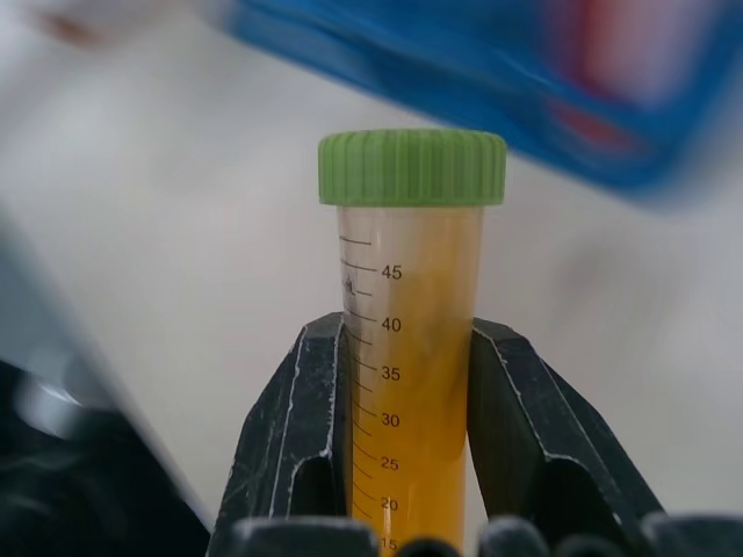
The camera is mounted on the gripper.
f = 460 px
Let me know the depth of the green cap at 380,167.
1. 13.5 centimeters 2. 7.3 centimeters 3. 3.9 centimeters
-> 2. 7.3 centimeters
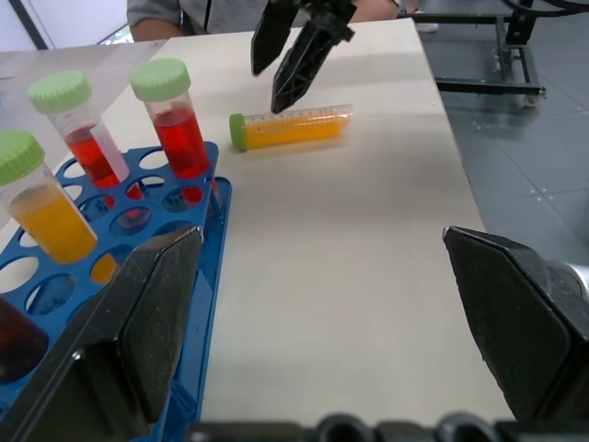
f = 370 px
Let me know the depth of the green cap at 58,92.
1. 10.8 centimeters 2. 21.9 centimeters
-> 2. 21.9 centimeters
